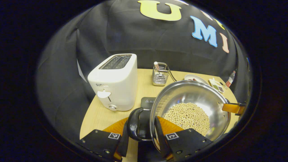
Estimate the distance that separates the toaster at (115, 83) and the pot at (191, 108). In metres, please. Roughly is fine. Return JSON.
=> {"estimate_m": 0.26}
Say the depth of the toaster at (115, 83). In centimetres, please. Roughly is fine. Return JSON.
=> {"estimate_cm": 15}
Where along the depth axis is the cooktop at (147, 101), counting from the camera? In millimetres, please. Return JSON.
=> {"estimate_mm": 243}
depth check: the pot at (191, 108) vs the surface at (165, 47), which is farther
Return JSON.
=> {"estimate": "surface at (165, 47)"}
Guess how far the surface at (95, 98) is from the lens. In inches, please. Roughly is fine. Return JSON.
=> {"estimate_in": 11}
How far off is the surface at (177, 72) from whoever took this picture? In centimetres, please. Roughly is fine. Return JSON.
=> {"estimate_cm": 54}
